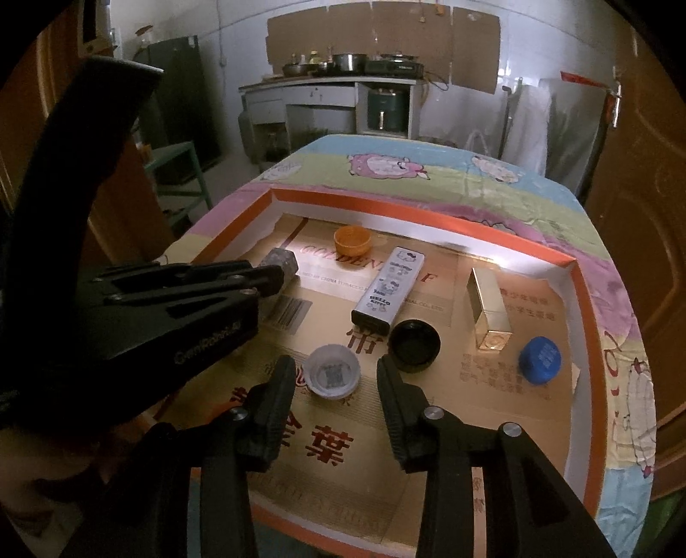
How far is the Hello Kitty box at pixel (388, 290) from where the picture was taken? About 168mm
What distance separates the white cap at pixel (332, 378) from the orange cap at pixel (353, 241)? About 118mm
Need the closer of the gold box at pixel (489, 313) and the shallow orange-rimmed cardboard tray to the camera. The gold box
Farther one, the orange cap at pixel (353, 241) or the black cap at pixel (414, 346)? The orange cap
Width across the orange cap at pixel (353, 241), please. About 30mm
